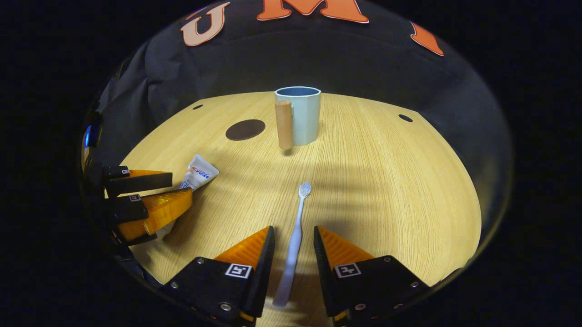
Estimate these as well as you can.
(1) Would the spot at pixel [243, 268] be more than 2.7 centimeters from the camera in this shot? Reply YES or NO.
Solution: YES
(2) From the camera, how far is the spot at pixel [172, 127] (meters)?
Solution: 0.353 meters
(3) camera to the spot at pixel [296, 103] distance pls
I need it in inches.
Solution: 7.0 inches
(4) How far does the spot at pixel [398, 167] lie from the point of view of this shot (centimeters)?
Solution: 19.3 centimeters
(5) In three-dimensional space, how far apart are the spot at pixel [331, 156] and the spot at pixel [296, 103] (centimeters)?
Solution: 10.3 centimeters
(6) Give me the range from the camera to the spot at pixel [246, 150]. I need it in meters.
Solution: 0.236 meters
